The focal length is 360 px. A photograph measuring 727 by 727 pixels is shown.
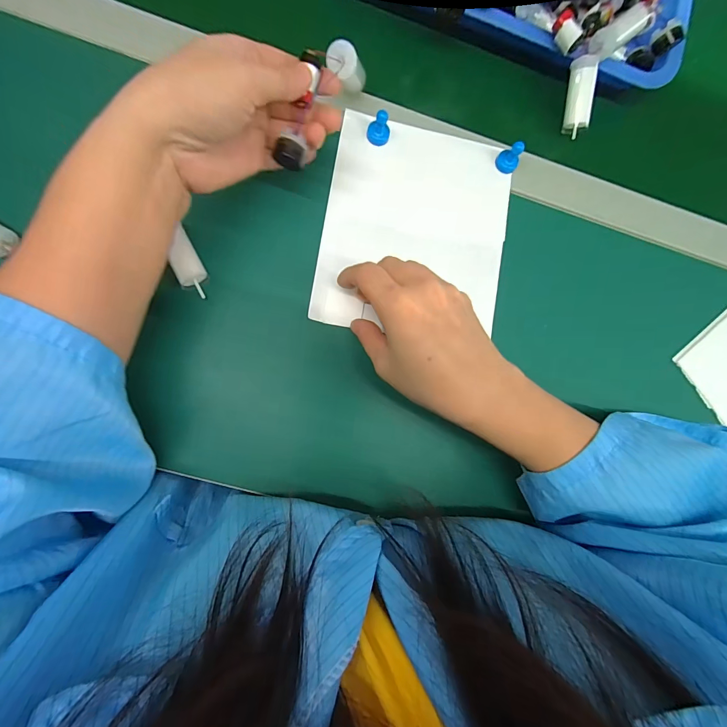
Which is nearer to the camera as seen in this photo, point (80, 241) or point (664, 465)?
point (80, 241)

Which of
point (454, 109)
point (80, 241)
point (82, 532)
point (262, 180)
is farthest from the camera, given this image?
point (454, 109)

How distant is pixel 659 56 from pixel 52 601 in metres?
0.579

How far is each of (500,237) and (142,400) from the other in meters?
0.309

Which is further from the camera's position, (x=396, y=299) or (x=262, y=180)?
(x=262, y=180)

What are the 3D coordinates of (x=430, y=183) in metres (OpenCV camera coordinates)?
(0.058, -0.156, 0.313)

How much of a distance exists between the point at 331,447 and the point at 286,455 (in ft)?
0.117

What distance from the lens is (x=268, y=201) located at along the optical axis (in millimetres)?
287

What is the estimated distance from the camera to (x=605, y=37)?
30.2cm

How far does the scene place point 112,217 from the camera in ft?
0.585

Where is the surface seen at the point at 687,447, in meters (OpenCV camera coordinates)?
(0.207, 0.054, 0.231)

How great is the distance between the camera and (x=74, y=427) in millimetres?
188

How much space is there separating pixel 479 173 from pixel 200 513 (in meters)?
0.356

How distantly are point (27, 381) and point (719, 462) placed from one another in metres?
0.392

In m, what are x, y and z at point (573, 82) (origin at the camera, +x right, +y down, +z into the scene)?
(0.179, -0.239, 0.308)

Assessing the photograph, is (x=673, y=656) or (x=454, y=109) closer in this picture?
(x=673, y=656)

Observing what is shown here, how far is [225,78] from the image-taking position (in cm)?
18.6

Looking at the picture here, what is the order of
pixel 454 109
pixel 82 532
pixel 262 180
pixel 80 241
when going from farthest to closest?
1. pixel 454 109
2. pixel 262 180
3. pixel 82 532
4. pixel 80 241

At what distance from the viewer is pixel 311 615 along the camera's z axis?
6.78 inches

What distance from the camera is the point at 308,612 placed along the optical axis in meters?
0.174

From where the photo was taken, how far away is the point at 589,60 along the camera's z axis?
0.995ft

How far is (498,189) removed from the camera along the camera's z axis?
31.6 centimetres
